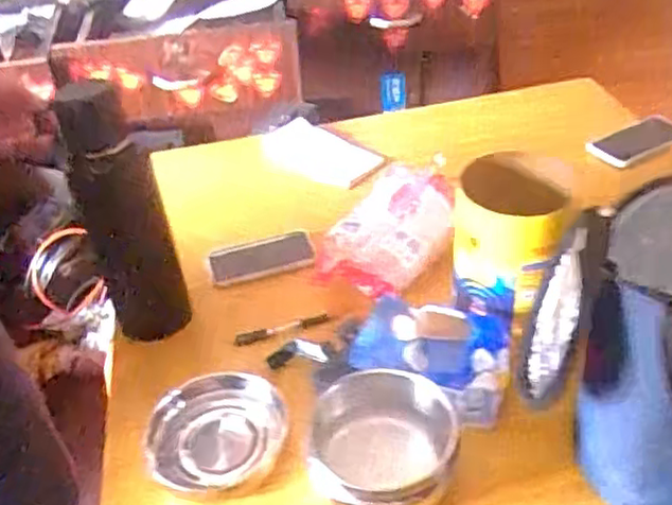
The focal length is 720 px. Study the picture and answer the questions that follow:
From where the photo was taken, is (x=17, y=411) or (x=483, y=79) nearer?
(x=17, y=411)

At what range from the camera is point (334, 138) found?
1219mm

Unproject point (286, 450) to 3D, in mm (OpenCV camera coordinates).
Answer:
(-53, 212, 769)

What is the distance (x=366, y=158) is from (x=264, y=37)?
1.403 feet

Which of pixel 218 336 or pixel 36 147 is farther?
pixel 218 336

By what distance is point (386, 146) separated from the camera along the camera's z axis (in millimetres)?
1361

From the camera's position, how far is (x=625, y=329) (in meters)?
0.573

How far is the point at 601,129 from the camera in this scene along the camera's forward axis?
120.7cm

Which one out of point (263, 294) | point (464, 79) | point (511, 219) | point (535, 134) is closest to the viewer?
point (511, 219)

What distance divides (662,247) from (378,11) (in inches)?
40.71

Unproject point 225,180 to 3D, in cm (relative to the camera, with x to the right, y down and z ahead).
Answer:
(-19.5, -12.6, 126.1)

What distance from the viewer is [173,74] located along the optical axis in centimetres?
137.6

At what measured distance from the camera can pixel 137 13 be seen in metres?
1.524

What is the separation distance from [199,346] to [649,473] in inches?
25.34

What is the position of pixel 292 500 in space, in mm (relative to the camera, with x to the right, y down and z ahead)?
(-44, 248, 717)

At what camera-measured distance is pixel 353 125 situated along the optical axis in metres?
1.364

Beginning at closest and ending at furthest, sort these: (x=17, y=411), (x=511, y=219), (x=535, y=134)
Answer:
(x=511, y=219), (x=17, y=411), (x=535, y=134)

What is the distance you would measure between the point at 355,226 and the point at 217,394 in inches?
11.61

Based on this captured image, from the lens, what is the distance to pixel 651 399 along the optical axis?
60.2 cm

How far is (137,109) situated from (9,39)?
366mm

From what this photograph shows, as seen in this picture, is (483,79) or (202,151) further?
(483,79)

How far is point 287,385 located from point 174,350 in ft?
1.077

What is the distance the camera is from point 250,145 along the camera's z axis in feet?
4.161
